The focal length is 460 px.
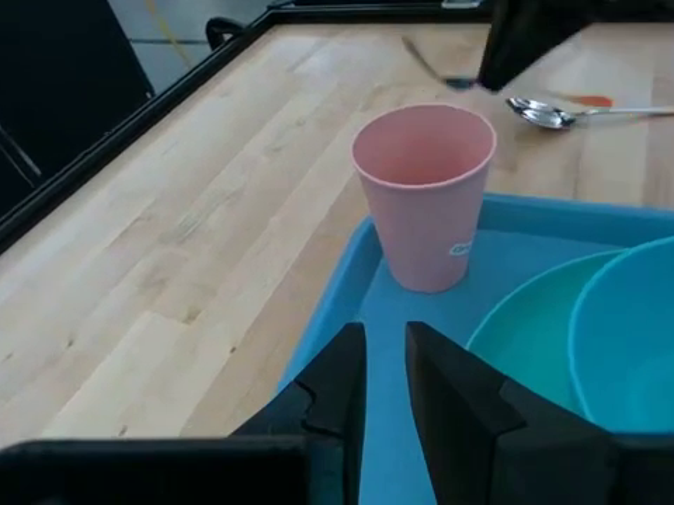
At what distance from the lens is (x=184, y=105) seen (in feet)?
1.914

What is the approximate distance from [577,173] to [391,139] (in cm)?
18.4

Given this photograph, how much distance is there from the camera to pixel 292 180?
1.418ft

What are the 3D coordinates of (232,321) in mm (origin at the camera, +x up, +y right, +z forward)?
(-50, -76, 329)

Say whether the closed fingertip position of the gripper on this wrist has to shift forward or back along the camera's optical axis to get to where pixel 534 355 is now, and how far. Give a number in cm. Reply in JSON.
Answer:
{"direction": "forward", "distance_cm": 14.3}

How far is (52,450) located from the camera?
0.117 ft

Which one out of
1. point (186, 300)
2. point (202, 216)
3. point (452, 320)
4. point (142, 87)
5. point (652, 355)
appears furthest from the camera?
point (142, 87)

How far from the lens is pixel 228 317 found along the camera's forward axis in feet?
1.091

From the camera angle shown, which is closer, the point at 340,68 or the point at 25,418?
the point at 25,418

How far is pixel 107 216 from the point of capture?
0.448m

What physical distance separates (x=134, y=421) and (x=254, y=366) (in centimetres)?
8.2

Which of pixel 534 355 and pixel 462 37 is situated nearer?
pixel 534 355

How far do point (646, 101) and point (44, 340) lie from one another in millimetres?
556

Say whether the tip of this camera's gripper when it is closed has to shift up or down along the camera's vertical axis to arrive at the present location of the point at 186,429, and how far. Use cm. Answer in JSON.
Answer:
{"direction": "down", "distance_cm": 8.9}

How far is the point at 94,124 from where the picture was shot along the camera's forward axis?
2198mm

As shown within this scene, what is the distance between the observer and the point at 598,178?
358 millimetres

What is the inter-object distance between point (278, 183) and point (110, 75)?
2.269 meters

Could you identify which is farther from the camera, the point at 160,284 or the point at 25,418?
the point at 160,284

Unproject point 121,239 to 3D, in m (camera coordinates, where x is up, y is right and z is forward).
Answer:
(0.012, -0.199, 0.420)

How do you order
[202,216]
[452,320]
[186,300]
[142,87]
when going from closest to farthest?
1. [452,320]
2. [186,300]
3. [202,216]
4. [142,87]

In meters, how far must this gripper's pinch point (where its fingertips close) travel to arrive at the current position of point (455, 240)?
0.171

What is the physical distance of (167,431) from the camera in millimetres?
278

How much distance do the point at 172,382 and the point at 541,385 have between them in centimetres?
22.9

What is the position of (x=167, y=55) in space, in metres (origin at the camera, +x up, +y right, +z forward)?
(1.276, -1.095, 2.941)

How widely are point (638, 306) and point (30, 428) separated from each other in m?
0.367

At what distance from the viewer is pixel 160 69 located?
2.855 metres

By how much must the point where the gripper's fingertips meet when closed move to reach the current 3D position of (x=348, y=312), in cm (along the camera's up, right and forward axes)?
(-1.9, -0.2, 19.3)
